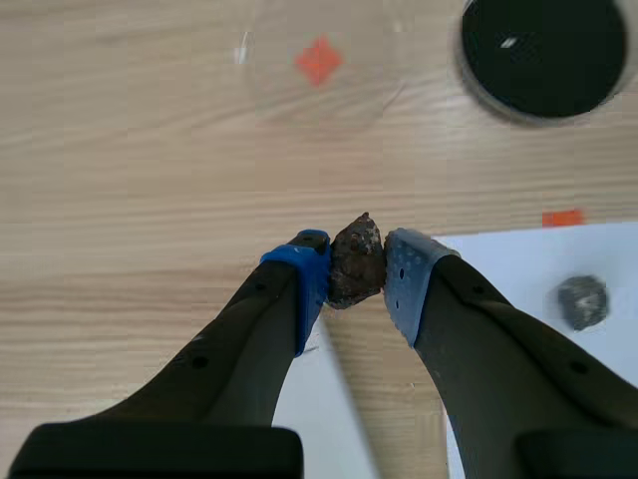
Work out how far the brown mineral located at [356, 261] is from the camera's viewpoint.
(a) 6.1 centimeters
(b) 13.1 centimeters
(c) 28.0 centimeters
b
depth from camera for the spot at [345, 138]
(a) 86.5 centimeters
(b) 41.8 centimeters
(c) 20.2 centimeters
c
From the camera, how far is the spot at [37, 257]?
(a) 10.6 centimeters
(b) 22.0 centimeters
b
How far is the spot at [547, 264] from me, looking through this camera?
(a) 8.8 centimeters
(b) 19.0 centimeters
b
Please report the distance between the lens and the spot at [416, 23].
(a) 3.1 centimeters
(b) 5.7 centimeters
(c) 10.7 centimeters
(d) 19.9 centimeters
d
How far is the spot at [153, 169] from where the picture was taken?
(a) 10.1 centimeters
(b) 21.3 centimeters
b
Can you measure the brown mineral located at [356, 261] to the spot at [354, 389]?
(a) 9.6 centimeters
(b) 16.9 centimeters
a
